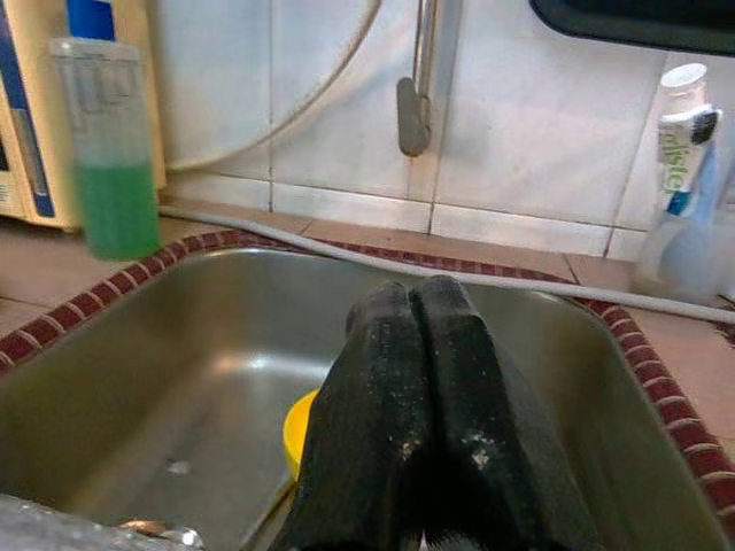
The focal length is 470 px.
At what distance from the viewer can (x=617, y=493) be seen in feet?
1.024

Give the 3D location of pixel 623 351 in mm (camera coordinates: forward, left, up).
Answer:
(348, -196, -62)

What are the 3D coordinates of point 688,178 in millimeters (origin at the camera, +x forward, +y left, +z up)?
(365, -258, 73)

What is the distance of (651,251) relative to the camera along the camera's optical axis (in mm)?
389

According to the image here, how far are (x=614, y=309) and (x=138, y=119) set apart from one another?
0.430 meters

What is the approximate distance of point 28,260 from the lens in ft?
1.285

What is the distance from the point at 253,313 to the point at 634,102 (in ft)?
1.435

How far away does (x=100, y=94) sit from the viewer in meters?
0.346

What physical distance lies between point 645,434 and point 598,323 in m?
0.116

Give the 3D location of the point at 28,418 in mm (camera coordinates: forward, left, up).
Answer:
(290, 213, -94)

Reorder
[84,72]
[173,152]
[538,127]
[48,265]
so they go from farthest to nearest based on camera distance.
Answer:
[173,152]
[538,127]
[48,265]
[84,72]

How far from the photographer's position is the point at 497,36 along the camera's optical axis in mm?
444

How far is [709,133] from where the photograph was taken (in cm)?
33.0

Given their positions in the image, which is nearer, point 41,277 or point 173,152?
point 41,277

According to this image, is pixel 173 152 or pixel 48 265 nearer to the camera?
pixel 48 265

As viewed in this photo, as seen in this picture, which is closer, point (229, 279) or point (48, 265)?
point (48, 265)

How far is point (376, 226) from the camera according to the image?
540 millimetres

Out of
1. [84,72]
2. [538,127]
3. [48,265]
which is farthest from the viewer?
[538,127]

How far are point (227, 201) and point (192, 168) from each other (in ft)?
0.183

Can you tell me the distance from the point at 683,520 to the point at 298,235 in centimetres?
37.7

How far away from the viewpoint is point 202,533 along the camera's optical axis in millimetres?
354

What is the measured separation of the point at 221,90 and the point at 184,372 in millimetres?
310

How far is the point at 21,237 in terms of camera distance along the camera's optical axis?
1.415 feet
